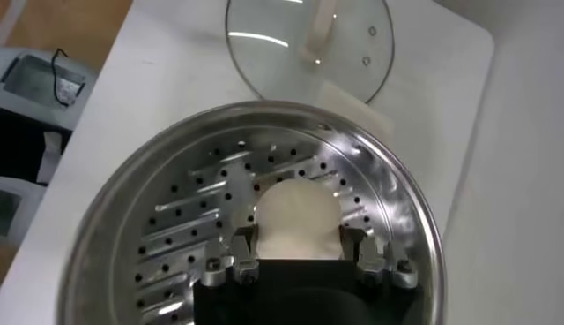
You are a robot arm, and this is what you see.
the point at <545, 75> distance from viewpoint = 429 millimetres
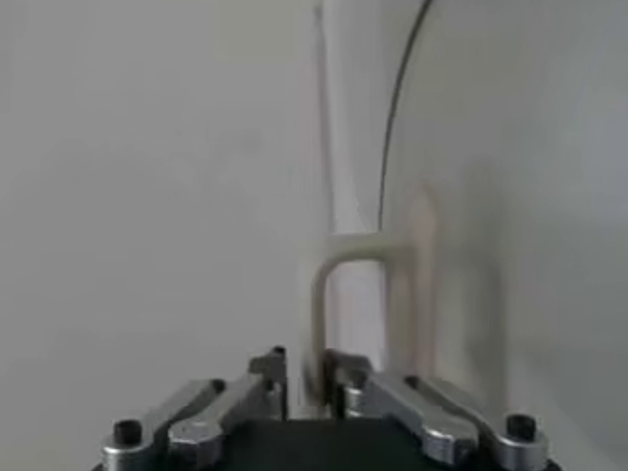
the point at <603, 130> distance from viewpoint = 162 millimetres
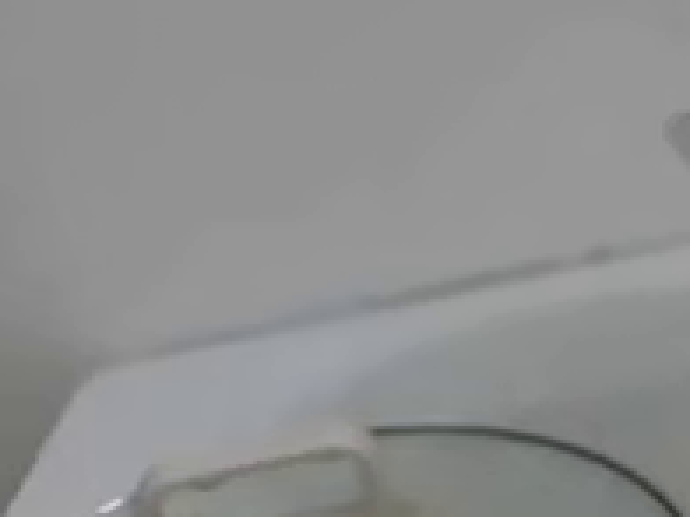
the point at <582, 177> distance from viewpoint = 708 millimetres
